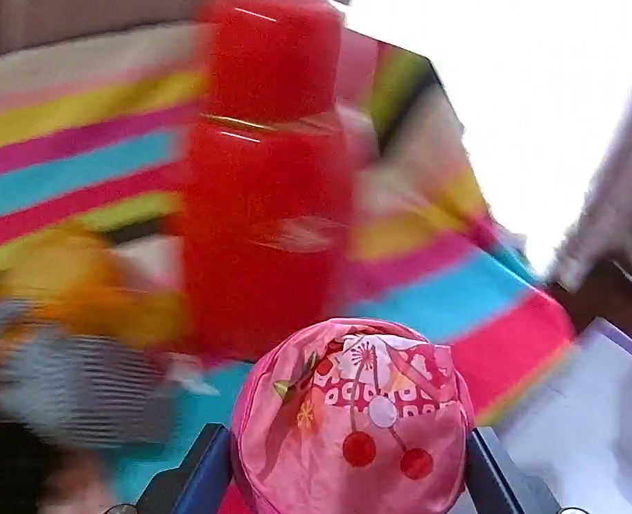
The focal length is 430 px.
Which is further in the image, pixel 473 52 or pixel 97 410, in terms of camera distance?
pixel 473 52

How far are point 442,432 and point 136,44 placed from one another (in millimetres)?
596

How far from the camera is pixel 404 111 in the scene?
0.474m

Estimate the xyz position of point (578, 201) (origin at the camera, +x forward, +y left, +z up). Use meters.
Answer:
(1.037, -0.732, 0.179)

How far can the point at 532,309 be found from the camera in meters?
0.357

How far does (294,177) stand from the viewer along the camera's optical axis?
213 mm

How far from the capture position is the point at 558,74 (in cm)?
97.3

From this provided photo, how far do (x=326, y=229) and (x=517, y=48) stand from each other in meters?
0.935

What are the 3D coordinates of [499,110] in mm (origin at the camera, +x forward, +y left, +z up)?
(984, -458, 390)

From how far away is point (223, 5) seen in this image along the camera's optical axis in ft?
0.620

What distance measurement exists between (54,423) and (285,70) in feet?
0.668

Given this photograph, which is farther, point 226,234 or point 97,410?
point 226,234

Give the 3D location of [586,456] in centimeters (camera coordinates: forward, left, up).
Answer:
(24.9, -20.4, -14.5)

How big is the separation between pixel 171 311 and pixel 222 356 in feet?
0.167

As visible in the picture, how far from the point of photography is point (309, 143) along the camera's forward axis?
0.206 m

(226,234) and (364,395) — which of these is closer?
(364,395)

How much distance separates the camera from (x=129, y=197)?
439 mm

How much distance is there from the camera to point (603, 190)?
99.6cm

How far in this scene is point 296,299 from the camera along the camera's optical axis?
248 millimetres

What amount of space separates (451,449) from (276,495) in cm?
4.6

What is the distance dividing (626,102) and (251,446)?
1166 mm

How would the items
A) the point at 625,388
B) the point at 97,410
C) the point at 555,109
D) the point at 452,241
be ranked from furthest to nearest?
the point at 555,109
the point at 452,241
the point at 625,388
the point at 97,410

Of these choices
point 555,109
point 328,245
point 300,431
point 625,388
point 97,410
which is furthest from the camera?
point 555,109
